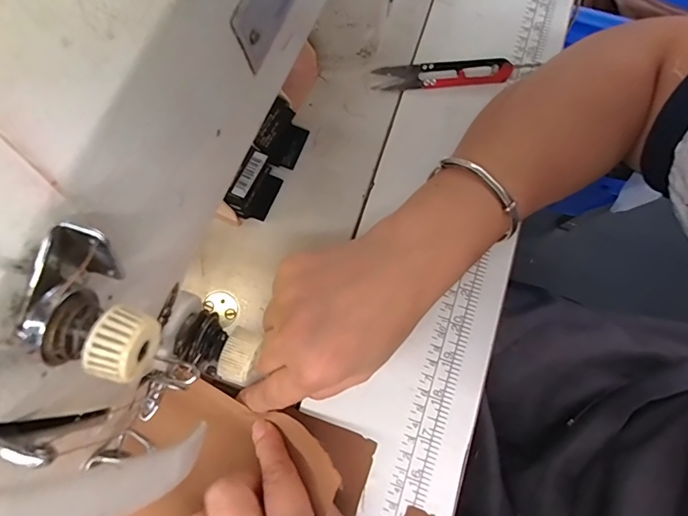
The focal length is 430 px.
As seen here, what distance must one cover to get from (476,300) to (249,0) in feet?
0.793

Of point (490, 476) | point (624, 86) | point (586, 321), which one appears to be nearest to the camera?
point (624, 86)

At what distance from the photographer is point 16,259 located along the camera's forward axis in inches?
3.33

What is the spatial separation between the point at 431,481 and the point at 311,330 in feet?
0.443

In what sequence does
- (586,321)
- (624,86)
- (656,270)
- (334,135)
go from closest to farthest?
(624,86) < (334,135) < (586,321) < (656,270)

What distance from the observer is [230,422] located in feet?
0.906

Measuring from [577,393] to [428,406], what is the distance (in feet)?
0.741

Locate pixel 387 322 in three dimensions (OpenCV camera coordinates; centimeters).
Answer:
(2.3, 3.5, 23.6)

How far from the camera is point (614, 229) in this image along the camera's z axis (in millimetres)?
926

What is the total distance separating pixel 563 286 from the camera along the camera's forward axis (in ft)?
3.492

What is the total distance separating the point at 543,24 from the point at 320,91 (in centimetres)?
19.2

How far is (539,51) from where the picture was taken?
347 mm

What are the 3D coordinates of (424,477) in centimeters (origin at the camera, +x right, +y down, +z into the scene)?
(5.0, 13.8, 27.9)

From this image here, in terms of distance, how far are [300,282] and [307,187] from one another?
0.105 meters

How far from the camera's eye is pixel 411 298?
0.242 meters

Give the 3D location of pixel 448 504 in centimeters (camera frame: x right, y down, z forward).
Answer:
(6.4, 15.2, 27.5)

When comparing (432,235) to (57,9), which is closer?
(57,9)

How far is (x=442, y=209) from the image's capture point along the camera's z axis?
241 millimetres

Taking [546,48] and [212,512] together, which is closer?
[212,512]

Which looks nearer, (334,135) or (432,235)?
(432,235)

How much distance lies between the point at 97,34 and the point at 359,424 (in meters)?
0.258

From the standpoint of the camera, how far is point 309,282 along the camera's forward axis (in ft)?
0.779

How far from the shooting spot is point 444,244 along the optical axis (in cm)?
24.1
